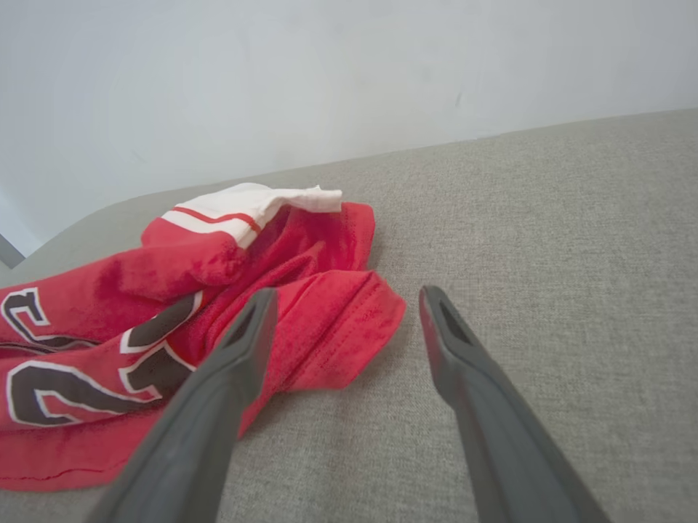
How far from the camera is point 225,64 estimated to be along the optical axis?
20.83 inches

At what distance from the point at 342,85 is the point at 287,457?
0.480m

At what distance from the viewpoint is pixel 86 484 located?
150mm

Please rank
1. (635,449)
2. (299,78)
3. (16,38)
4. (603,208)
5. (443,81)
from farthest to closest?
(16,38) → (299,78) → (443,81) → (603,208) → (635,449)

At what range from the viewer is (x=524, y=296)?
0.155 m

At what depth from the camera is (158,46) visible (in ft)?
1.792

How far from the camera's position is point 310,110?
529 mm

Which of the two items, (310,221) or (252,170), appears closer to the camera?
(310,221)

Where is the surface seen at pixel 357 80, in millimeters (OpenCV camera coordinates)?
(12, -239, 486)

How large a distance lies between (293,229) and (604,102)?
434 millimetres

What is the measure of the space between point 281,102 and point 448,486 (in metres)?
0.541

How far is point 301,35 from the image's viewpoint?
475mm

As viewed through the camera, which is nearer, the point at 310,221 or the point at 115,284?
the point at 115,284

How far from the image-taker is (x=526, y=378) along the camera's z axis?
0.126 metres

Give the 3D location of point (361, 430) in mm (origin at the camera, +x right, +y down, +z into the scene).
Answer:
(5, 65, 131)

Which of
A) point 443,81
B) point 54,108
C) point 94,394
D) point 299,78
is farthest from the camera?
point 54,108

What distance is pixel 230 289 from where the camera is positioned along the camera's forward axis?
0.161 meters

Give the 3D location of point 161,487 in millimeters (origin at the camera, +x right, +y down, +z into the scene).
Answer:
(-30, 36, 53)

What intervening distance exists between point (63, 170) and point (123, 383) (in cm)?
84.0

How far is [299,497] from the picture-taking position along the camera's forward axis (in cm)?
12.1

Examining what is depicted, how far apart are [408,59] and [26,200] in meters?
0.945

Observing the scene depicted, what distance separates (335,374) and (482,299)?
76mm

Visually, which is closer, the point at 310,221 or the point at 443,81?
the point at 310,221
